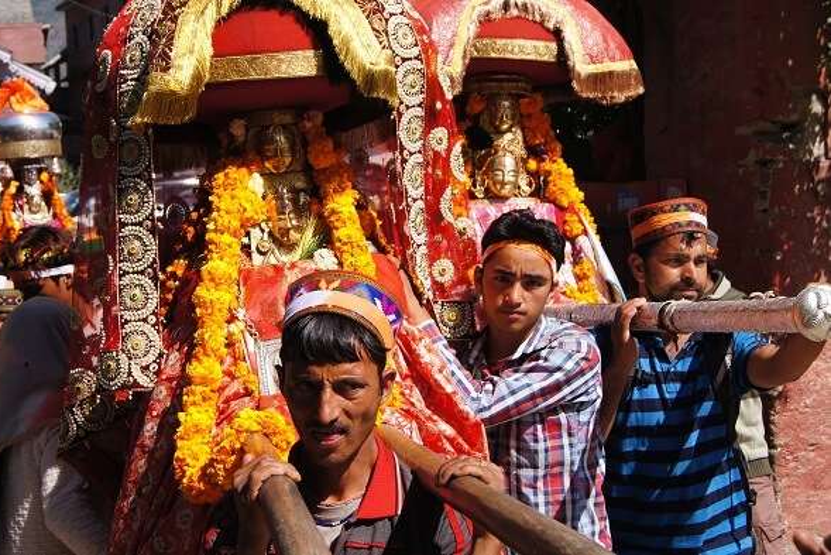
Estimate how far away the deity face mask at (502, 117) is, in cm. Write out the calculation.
Opposite edges: (500, 95), (500, 133)
Real size ≈ 16.9 cm
Size in the image = 133 − 95 = 38 px
Focal length ≈ 1470 px
Distance = focal length × real size / size in the image = 1470 × 16.9 / 38 = 653.8 cm
